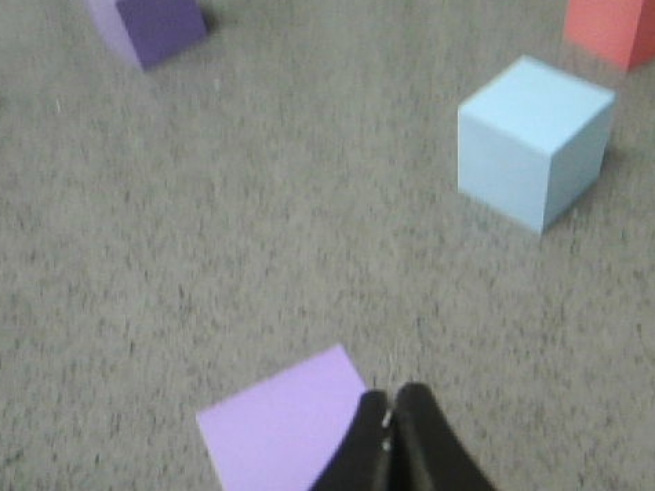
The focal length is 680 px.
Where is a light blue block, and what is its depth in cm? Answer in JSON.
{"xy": [534, 128], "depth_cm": 34.7}
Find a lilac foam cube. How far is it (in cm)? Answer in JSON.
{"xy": [275, 435], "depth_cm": 24.9}
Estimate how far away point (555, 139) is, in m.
0.341
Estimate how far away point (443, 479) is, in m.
0.084
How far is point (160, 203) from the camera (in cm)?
41.6
